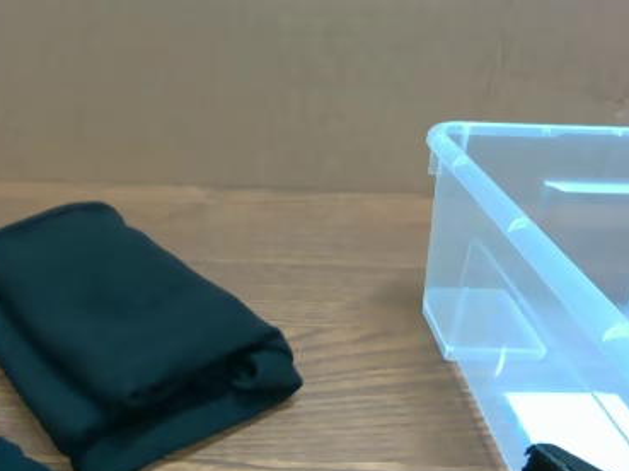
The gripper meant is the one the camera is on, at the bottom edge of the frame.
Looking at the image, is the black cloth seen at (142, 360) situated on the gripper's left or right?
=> left
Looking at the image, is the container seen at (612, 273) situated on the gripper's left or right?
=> right
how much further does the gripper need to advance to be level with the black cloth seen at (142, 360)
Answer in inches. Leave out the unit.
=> 6.5
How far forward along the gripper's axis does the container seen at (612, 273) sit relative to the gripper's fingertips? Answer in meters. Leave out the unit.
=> 0.306
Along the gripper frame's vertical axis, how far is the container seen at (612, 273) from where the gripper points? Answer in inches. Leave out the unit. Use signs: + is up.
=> -4.6
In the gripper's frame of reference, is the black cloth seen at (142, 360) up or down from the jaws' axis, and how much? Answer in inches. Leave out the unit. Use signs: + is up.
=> -3.8
